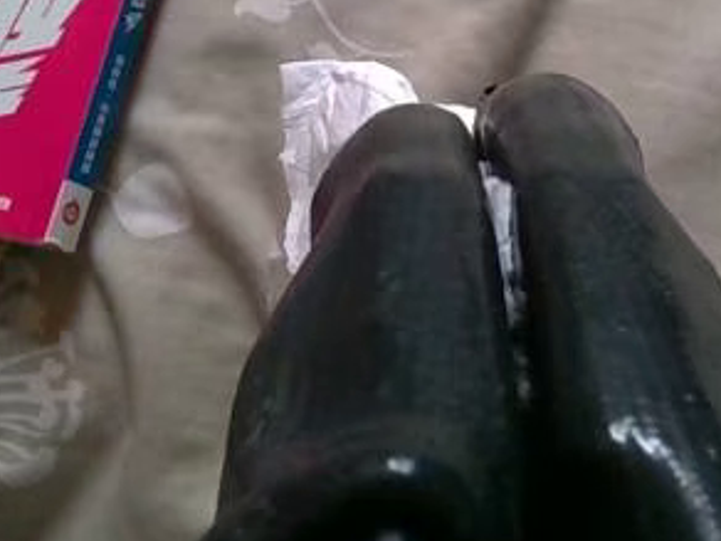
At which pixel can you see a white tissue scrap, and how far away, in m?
(324, 112), 0.158 m

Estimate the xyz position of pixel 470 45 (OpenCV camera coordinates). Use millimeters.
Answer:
(30, -62, 267)

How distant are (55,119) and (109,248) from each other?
3.6 cm

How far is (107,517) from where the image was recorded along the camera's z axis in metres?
0.281

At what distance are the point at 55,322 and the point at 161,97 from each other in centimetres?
6.5

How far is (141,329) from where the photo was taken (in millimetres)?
265

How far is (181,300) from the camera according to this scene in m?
0.263

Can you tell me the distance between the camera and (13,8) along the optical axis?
26.0 centimetres

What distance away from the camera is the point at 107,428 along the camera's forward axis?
271 mm

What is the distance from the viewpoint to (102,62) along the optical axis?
9.98 inches

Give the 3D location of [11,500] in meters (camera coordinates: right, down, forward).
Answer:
(-0.093, 0.061, 0.282)

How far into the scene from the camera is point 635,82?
0.267 metres

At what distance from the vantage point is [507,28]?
268 mm

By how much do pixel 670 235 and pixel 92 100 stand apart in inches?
8.14
